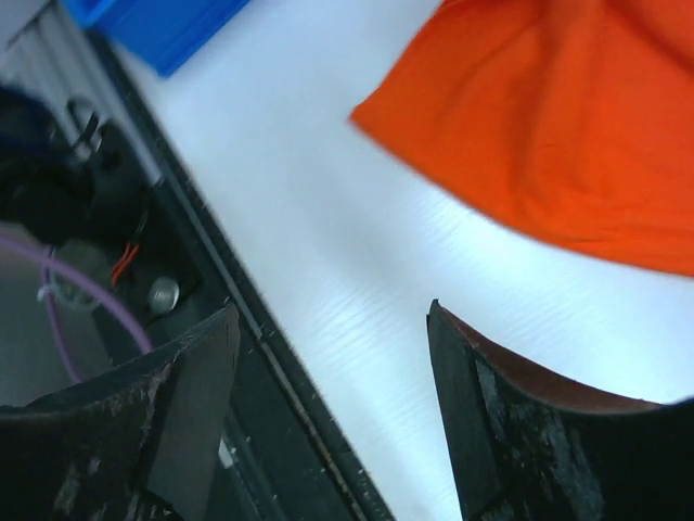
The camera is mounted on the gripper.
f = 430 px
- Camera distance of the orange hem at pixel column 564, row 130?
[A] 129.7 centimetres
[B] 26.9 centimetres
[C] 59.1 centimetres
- B
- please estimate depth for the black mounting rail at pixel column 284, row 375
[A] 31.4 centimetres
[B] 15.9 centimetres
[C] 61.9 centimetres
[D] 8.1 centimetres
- A
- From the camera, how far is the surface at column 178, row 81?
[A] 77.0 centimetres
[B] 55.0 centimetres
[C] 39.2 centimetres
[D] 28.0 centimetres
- C
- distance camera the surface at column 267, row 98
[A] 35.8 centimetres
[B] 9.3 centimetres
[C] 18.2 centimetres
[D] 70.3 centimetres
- A
